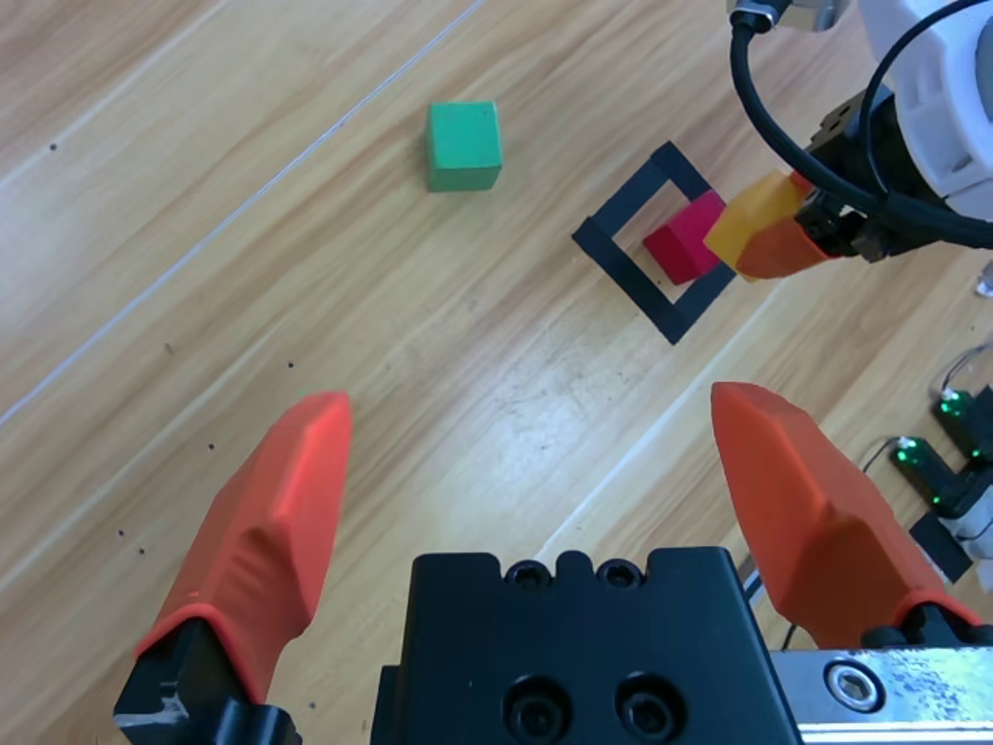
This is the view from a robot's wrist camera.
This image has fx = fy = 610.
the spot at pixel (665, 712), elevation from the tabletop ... 33.3 cm
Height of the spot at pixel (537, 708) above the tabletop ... 32.9 cm
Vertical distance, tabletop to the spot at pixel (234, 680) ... 29.8 cm
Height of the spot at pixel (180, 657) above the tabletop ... 30.7 cm
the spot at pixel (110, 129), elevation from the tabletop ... 0.0 cm
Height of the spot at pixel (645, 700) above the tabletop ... 33.2 cm
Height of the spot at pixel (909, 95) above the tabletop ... 20.7 cm
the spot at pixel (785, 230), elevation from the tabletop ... 11.4 cm
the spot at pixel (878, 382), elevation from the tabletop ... 0.0 cm
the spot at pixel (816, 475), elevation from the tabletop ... 30.5 cm
